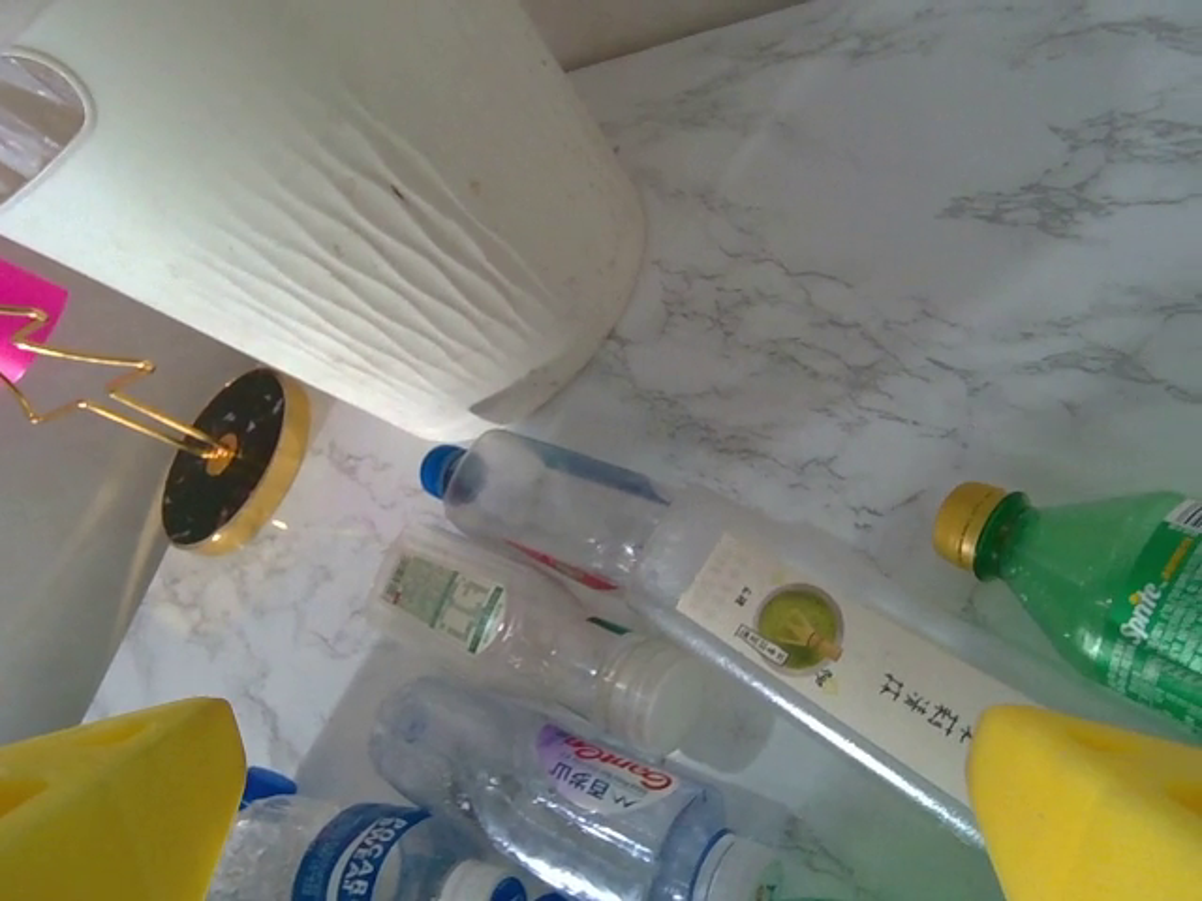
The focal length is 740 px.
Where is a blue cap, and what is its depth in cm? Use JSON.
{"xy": [440, 464], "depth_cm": 38.9}
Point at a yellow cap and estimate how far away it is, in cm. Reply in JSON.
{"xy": [970, 505], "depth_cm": 24.5}
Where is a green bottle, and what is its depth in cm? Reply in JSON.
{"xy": [1103, 571], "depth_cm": 20.0}
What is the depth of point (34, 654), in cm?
59.4
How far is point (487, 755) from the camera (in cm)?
29.0
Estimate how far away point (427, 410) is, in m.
0.409
